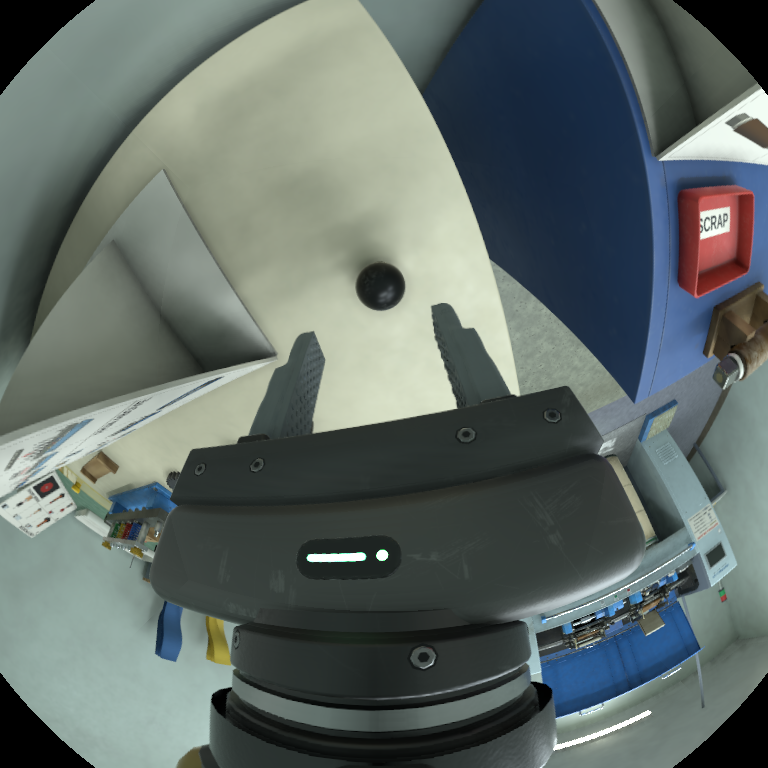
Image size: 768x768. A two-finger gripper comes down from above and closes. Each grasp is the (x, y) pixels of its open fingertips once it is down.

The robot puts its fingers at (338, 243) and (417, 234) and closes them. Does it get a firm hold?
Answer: No

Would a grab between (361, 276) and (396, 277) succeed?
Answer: No

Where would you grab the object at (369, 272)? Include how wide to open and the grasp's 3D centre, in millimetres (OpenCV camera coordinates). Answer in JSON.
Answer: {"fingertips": [[341, 279], [417, 276]], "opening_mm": 53, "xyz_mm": [-3, -74, 192]}

